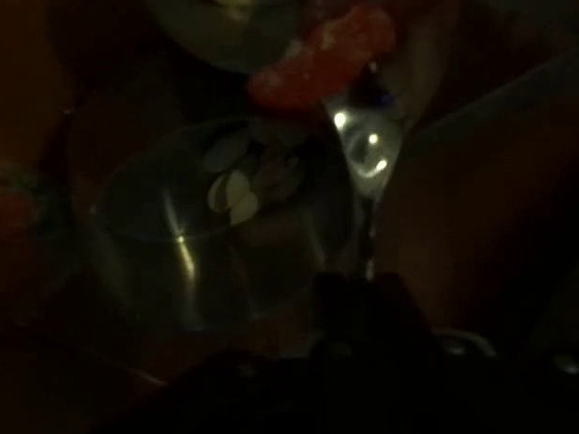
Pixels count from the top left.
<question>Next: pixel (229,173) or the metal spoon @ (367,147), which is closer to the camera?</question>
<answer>the metal spoon @ (367,147)</answer>
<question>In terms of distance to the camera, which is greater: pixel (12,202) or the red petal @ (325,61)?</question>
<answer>pixel (12,202)</answer>
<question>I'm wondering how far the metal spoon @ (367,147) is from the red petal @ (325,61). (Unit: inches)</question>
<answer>0.8 in</answer>
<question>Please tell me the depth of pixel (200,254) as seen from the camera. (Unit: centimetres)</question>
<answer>22.8 cm</answer>
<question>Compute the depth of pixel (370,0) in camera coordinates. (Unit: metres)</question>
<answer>0.132 m</answer>
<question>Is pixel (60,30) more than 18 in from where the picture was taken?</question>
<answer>no</answer>
